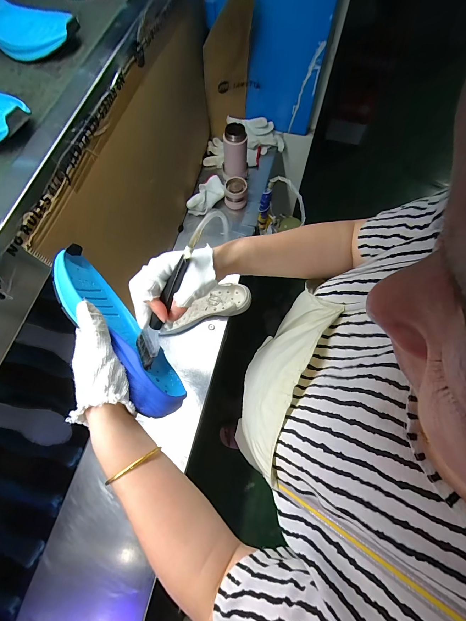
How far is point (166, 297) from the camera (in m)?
0.314
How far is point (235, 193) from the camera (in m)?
0.774
